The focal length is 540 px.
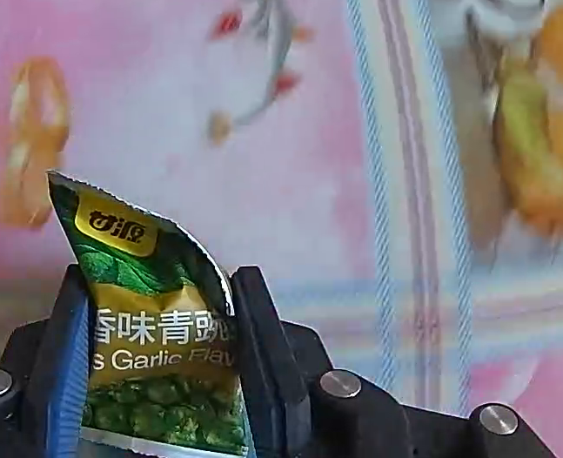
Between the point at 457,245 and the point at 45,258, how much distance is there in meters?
0.11

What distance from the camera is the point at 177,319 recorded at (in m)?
0.10

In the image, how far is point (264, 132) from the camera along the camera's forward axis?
14.0cm

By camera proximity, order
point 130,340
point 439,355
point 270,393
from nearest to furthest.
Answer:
point 270,393
point 130,340
point 439,355

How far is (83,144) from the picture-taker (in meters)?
0.14

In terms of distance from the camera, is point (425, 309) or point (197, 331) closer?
point (197, 331)

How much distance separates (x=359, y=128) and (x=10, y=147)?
10.2 centimetres

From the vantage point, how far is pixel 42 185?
0.14 meters

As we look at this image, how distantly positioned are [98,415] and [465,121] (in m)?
0.11

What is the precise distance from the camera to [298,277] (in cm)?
13.4

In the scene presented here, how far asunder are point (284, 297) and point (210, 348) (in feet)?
0.11

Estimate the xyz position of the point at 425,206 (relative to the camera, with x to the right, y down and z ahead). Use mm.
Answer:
(37, -5, 134)

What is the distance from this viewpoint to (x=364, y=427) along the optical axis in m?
0.07

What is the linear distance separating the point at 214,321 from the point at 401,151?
6.6 cm

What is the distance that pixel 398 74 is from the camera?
139 millimetres

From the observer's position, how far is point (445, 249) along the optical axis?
0.13 metres

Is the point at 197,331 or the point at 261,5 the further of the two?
the point at 261,5

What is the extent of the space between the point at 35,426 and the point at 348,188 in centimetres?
9.4

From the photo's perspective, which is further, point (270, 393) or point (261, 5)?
point (261, 5)

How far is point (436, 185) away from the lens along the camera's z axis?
0.13m

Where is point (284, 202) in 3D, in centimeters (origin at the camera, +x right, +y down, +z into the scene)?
(0.1, -0.7, 13.7)

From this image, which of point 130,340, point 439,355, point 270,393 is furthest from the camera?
point 439,355

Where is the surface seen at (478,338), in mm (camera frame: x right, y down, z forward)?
(51, 28, 128)
